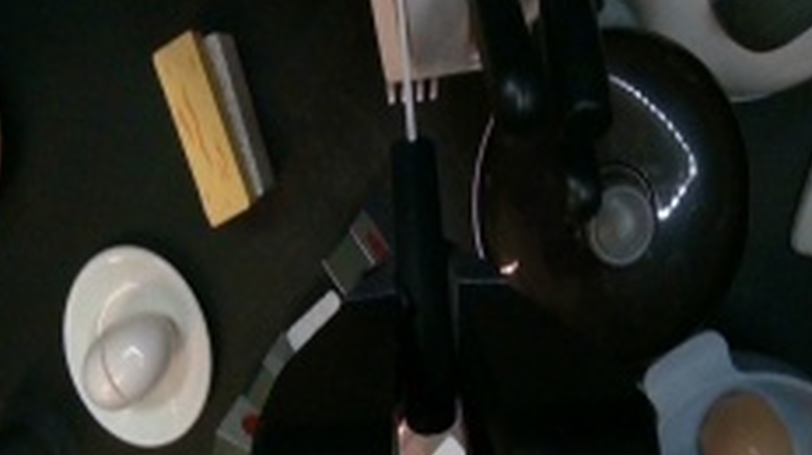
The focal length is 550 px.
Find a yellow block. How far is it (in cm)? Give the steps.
Pixel: (190, 99)
Endpoints: (178, 137), (222, 122)
Size in the image = √((222 - 178)² + (137 - 122)²) = 46 px
True size ≈ 2.5 cm
Depth = focal length · true size / size in the image = 550 · 2.5 / 46 = 29.9 cm
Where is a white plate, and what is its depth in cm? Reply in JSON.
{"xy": [117, 285], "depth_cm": 34.6}
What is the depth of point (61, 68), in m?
0.343
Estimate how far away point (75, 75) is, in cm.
34.1
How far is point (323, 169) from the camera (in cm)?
32.0
